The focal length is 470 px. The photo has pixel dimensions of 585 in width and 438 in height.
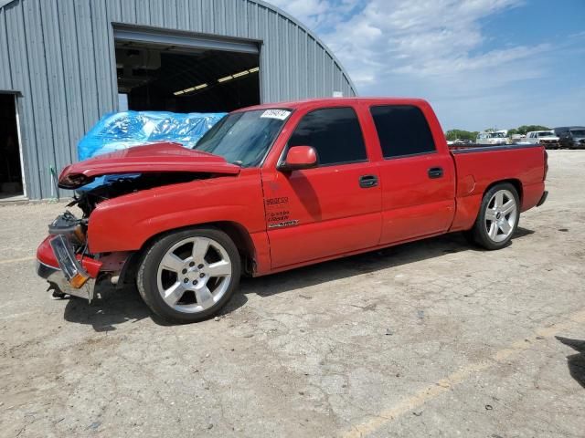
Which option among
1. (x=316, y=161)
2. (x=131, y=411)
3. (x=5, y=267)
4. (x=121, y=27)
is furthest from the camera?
(x=121, y=27)

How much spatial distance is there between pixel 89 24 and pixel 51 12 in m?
0.85

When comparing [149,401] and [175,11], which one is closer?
[149,401]

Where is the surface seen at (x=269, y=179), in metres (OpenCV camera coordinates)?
(-0.20, -0.34, 3.95)

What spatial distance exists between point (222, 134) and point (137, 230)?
5.81 feet

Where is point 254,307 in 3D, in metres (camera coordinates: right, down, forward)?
(-0.33, 0.77, 4.04)

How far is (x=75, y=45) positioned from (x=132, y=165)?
32.7 ft

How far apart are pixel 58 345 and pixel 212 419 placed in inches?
62.3

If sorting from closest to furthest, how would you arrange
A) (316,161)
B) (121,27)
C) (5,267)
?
1. (316,161)
2. (5,267)
3. (121,27)

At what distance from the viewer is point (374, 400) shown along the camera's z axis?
266 centimetres

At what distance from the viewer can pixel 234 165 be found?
3.93 m

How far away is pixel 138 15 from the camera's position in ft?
39.7

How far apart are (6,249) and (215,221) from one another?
4297mm

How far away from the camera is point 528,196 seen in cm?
588

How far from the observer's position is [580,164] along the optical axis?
19.6 meters

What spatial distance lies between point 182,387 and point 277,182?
1.85 metres

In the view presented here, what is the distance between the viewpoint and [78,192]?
4109 millimetres

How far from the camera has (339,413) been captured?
2.54 m

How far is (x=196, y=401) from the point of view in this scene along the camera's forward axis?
2.68m

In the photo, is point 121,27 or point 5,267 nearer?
point 5,267

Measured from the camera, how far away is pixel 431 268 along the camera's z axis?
16.6 feet

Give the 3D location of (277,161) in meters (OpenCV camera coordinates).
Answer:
(-0.13, -0.49, 4.01)
